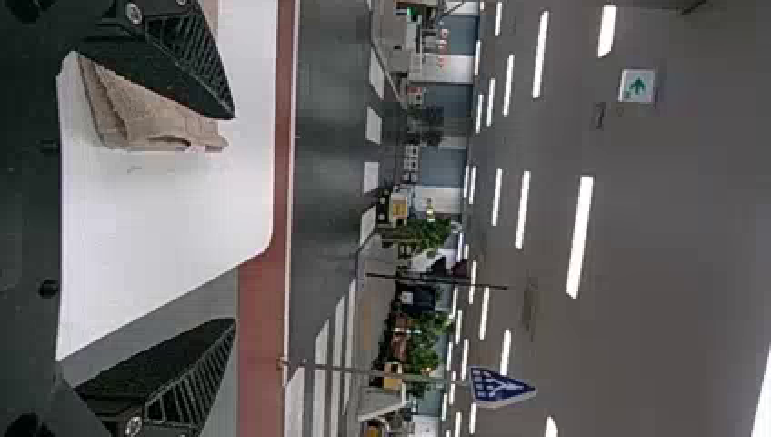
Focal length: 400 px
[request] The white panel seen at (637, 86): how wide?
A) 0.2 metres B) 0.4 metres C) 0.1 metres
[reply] A
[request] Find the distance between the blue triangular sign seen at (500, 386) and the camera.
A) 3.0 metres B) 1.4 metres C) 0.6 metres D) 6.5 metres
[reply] A
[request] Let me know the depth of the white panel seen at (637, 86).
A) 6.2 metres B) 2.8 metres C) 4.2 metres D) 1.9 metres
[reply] B
